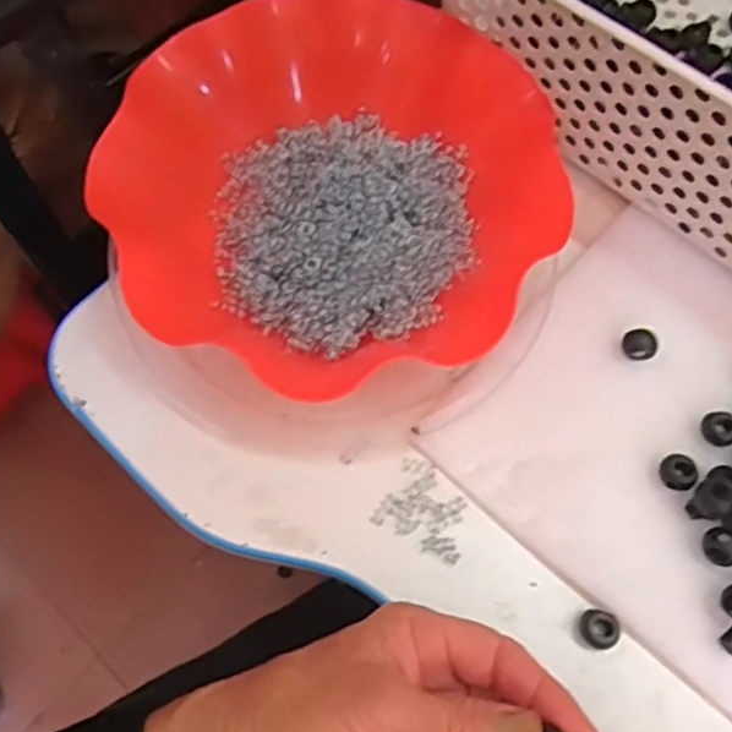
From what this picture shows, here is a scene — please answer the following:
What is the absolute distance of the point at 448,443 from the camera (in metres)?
0.379

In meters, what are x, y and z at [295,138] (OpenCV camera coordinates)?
(-0.040, -0.129, 0.428)

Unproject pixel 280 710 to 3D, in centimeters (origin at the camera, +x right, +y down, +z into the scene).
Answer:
(-3.2, 13.0, 28.5)

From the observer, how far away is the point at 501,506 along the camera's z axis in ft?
1.212

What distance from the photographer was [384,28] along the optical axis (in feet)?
1.354

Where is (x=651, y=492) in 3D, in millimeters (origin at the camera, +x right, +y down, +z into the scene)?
(138, 61, 362)

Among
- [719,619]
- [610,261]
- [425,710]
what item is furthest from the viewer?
[610,261]

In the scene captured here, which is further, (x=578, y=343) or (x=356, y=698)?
(x=578, y=343)

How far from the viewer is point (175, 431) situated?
389 millimetres

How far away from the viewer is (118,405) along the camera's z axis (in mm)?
391

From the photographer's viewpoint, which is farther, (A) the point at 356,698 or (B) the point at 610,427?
(B) the point at 610,427

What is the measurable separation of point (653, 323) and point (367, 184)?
0.554ft

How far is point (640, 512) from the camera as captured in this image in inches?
14.16

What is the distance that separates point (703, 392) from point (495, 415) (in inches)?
4.15

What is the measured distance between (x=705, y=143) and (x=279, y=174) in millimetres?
218

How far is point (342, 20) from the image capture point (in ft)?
1.363

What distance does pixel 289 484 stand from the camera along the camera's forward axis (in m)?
0.379

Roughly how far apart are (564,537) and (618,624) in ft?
0.145

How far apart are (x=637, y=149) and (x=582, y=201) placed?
5.3cm

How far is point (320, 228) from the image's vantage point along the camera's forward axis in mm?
398

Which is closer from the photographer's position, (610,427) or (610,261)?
(610,427)

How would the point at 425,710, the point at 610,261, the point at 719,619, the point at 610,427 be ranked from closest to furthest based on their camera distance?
the point at 425,710 → the point at 719,619 → the point at 610,427 → the point at 610,261

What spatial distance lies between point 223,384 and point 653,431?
0.718ft
